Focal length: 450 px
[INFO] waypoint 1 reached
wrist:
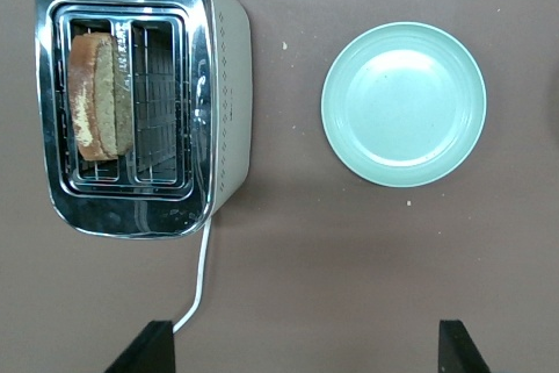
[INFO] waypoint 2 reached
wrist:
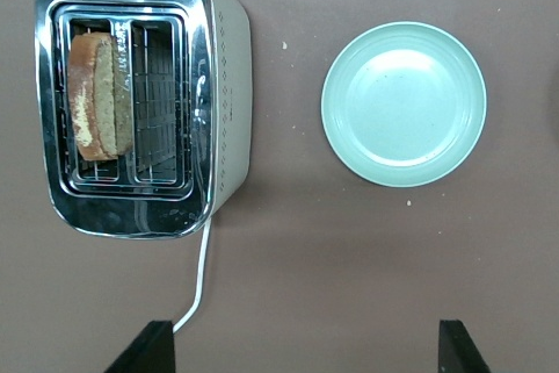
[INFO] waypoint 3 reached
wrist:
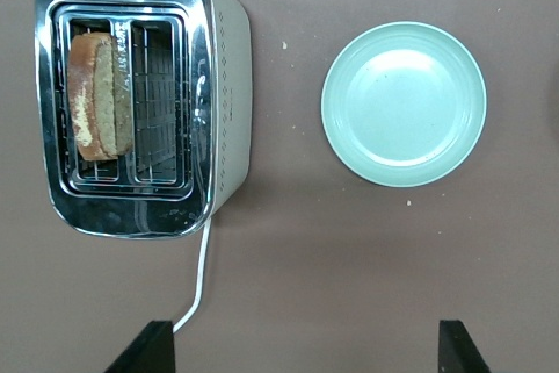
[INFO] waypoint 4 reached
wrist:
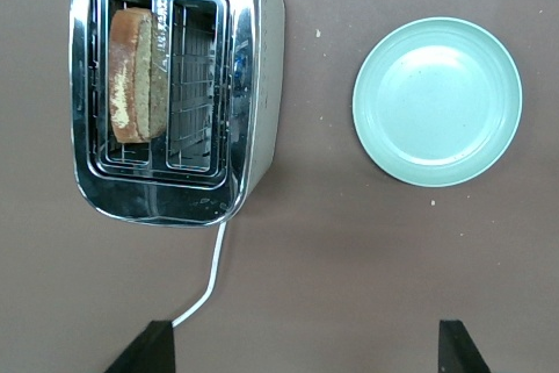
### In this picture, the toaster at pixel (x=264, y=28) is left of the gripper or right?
Left.

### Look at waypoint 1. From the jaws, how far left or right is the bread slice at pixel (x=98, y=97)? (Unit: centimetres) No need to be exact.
Left by 18 cm.

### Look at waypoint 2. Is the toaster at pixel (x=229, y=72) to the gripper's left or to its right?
Left.

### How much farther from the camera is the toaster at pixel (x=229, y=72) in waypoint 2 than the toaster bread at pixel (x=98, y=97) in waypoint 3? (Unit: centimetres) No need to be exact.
9 cm.

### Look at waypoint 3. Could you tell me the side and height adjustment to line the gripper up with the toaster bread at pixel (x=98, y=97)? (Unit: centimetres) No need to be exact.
Left by 18 cm, up by 9 cm.

